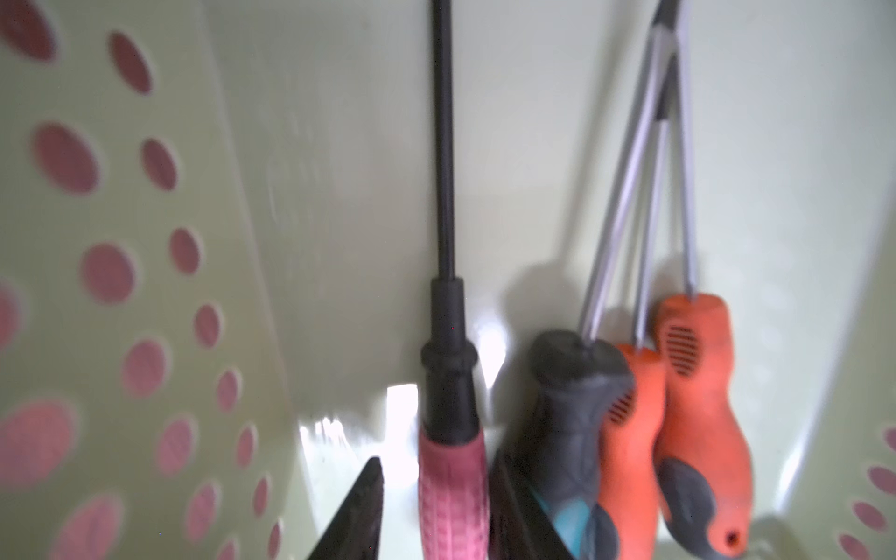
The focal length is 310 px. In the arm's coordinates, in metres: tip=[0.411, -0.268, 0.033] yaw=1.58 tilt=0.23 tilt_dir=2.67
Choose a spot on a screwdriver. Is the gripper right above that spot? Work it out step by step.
Screwdriver: pixel (452, 489)
Spot straight below the gripper: (442, 462)
Error right in the picture: about 0.002 m
Error up in the picture: about 0.000 m
Picture right, in the arm's axes = (cos(yaw), sin(yaw)) = (cos(1.58), sin(1.58)) = (-0.009, 1.000)
Picture up, in the arm's axes = (-sin(yaw), cos(yaw)) = (-1.000, -0.009)
Move = error right * picture right + error up * picture up = 0.002 * (-0.009, 1.000) + 0.000 * (-1.000, -0.009) = (0.000, 0.002) m
New position = tip + move = (0.411, -0.268) + (0.000, 0.002) = (0.411, -0.266) m
Distance to move = sqrt(0.000^2 + 0.002^2) = 0.002 m
Lined up (within 0.02 m)? 0.002 < 0.02, so yes
